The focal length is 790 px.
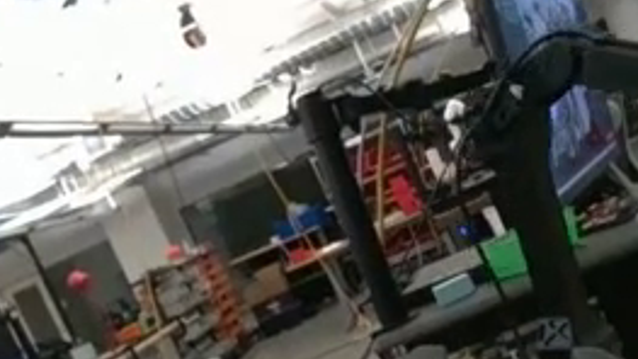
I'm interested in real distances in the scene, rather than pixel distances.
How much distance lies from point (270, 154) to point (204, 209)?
22.15 inches

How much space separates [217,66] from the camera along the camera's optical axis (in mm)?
4992

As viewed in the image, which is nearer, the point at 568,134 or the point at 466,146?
the point at 466,146

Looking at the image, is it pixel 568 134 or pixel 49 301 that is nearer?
pixel 568 134

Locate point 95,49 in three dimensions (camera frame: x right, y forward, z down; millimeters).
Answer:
(-1154, 4433, -675)

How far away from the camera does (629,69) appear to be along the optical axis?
61.5cm

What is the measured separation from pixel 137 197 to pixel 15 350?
126.7 cm

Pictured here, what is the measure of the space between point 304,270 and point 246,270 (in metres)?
0.380

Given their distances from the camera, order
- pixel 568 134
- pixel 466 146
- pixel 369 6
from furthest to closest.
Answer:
1. pixel 369 6
2. pixel 568 134
3. pixel 466 146

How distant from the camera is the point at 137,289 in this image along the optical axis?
5.174 meters

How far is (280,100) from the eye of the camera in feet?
17.251

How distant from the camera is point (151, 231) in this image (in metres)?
5.268

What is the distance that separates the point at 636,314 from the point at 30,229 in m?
4.562

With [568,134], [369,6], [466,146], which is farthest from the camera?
[369,6]

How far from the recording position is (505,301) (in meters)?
1.175

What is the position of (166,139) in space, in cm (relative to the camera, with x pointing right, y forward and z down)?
(-96.2, 531.9, -24.8)

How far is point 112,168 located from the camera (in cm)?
528.1

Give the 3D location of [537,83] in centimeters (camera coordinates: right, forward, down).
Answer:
(19.2, 67.6, -8.4)

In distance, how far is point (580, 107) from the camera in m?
1.106

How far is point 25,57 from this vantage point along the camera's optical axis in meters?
4.187

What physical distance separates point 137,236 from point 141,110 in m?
0.806

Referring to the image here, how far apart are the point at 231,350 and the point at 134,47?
1.950 m
